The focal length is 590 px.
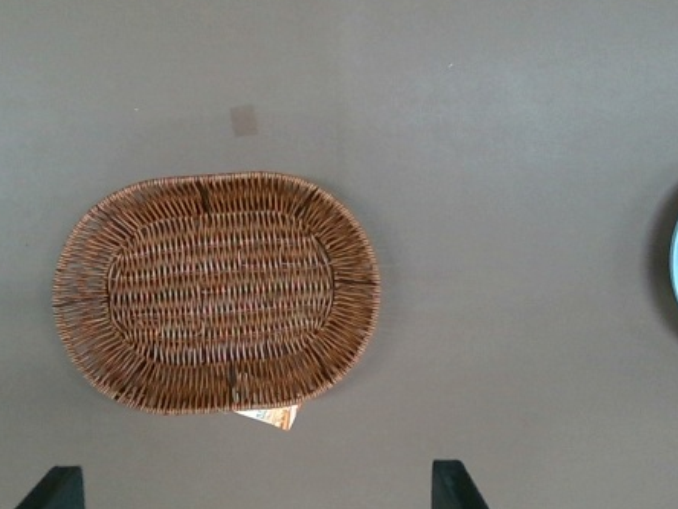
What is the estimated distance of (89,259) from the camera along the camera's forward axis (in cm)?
54.1

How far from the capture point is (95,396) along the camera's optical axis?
578mm

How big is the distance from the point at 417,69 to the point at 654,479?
1.623ft

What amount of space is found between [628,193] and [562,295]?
0.121 m

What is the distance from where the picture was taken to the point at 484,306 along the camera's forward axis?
1.995 ft

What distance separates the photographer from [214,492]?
1.977ft

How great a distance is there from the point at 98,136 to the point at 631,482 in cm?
65.1

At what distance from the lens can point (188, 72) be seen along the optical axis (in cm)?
55.1

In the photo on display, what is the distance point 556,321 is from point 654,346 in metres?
0.108

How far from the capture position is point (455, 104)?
22.83 inches

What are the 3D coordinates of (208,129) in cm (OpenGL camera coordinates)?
(-12.5, 12.0, -55.9)

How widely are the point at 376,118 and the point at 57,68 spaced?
306 mm

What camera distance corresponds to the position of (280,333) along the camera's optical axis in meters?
0.580

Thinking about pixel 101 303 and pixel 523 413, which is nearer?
pixel 101 303

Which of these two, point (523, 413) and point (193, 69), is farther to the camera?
point (523, 413)

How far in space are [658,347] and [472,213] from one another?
0.797 ft

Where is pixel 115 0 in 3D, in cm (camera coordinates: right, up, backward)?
(-20.8, 23.6, -53.5)

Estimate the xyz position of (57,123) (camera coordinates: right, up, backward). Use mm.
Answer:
(-267, 125, -542)

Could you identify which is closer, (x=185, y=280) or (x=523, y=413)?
(x=185, y=280)

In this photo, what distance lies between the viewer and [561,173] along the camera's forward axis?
60.0 cm

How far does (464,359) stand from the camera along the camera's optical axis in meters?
0.613
